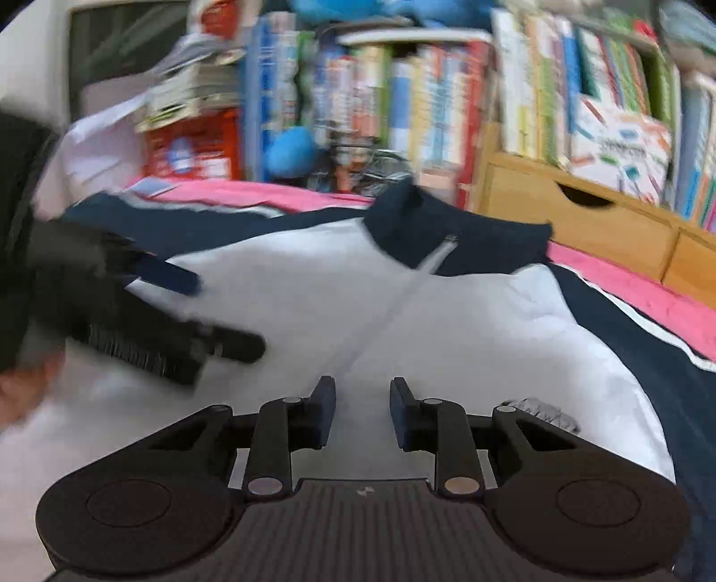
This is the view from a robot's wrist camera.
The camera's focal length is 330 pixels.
Say the depth of pixel <534, 525>. I need it in millimetres. Answer in a sentence.
Answer: By my estimate, pixel <534, 525> is 41 millimetres from the camera.
Would you say pixel <308, 284> is behind pixel <416, 97>, depth-wise, from the camera's view? Write 1 for yes and 0 for no.
Answer: 0
Pixel <132, 144> and pixel <226, 187>: which is further from the camera? Answer in a sentence.
Answer: Of the pair pixel <132, 144> and pixel <226, 187>, the one farther out is pixel <132, 144>.
how about pixel <212, 464>, is it farther than 30 millimetres from the camera
Write 1 for yes and 0 for no.
Answer: 1
what is distance of pixel <626, 159> to the camera
I need it in millimetres. Answer in a sentence.
Answer: The picture puts pixel <626, 159> at a depth of 242 millimetres.
